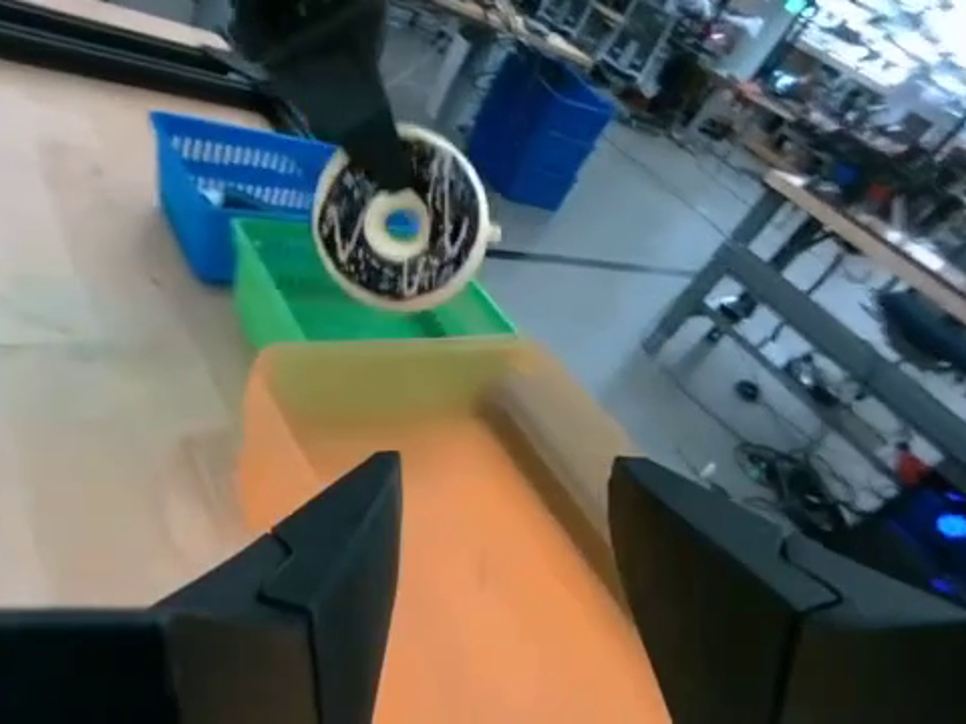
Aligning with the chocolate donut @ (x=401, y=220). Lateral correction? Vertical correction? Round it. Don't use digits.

Left by three centimetres / up by one centimetre.

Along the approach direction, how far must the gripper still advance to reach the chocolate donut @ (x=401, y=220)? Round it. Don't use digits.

Twenty-three centimetres.

